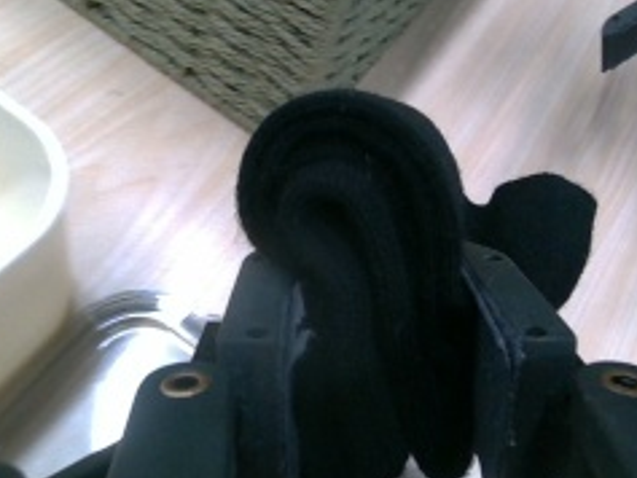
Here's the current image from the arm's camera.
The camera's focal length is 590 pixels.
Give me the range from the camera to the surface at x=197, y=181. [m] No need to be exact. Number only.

0.25

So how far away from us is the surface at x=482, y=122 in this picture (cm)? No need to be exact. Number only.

31

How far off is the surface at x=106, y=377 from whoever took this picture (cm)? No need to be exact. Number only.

20

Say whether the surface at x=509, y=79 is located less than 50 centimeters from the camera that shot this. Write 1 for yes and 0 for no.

1

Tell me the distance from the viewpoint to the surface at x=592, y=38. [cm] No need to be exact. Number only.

36

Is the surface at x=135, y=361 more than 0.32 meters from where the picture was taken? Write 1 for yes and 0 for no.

0

